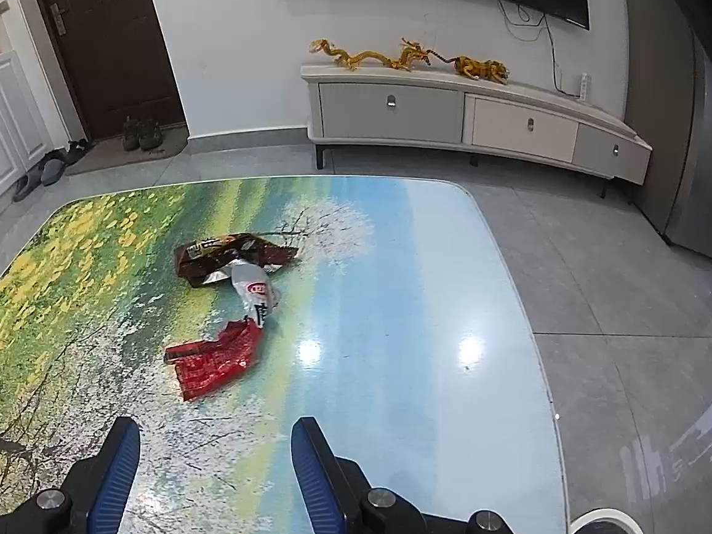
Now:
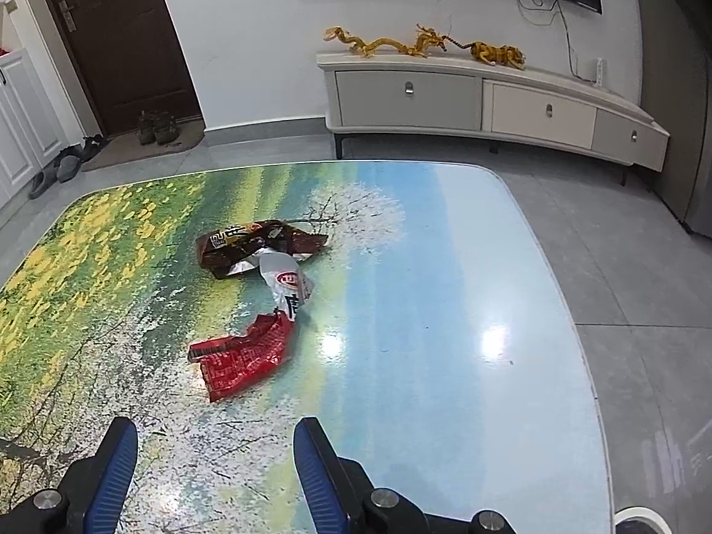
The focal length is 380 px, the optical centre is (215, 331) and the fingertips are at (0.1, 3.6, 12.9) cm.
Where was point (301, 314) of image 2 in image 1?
[269, 321]
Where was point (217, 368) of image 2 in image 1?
[190, 370]
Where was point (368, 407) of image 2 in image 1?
[329, 408]
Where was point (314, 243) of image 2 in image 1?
[285, 255]
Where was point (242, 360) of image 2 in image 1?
[213, 362]
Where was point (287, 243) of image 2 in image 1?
[259, 255]
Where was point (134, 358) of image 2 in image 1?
[114, 360]
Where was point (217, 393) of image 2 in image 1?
[190, 392]
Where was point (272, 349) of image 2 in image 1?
[241, 353]
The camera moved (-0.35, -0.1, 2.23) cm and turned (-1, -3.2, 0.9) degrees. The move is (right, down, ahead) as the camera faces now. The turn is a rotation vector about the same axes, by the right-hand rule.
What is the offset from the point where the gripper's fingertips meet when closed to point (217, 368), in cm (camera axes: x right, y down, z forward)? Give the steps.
In image 1: (190, 370)
Lens distortion: small
Corrected for the turn = (190, 370) rotated by (1, 3.2, -0.9) degrees = (212, 363)
Disparity in x = 212 - 217 = -5 px, too small to triangulate
Estimated depth ≈ 23.1 cm
Right of the camera = (x - centre x) * depth / focal length = (217 - 215) * 23.1 / 380 = 0.1 cm
Down from the camera = (y - centre y) * depth / focal length = (368 - 331) * 23.1 / 380 = 2.2 cm
From the fingertips = (right, down, depth) - fingertips = (0.1, 2.2, 23.1) - (0.1, 3.6, 12.9) = (0.0, -1.4, 10.2) cm
If I closed now, would that point be between the fingertips? no
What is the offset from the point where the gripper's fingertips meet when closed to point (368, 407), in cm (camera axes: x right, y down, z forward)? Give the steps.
In image 1: (329, 408)
Lens distortion: too large to triangulate
Estimated depth ≈ 20.7 cm
Right of the camera ≈ 9.0 cm
Down from the camera ≈ 4.5 cm
From the fingertips = (right, down, depth) - fingertips = (9.0, 4.5, 20.7) - (0.1, 3.6, 12.9) = (8.9, 0.9, 7.8) cm
If I closed now, would that point be between the fingertips? no
